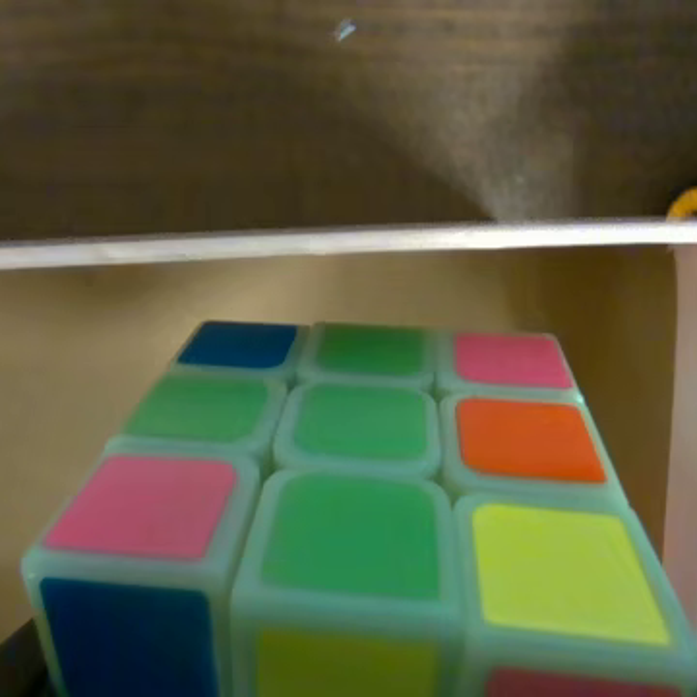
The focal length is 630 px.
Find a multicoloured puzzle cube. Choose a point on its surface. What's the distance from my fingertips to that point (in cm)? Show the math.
Where the fingertips would meet: pixel (318, 576), depth ≈ 9.5 cm
Multicoloured puzzle cube: pixel (399, 593), depth ≈ 5.3 cm
Forward = object depth − fingertip depth = 5.3 − 9.5 = -4.2 cm
Right of the fingertips ≈ 0.7 cm
Down from the fingertips ≈ -1.4 cm
Straight-line distance = √(forward² + right² + down²) = √((-4.2)² + 0.7² + (-1.4)²) = 4.5 cm
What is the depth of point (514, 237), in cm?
8.5
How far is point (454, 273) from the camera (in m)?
0.181
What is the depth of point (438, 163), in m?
0.178
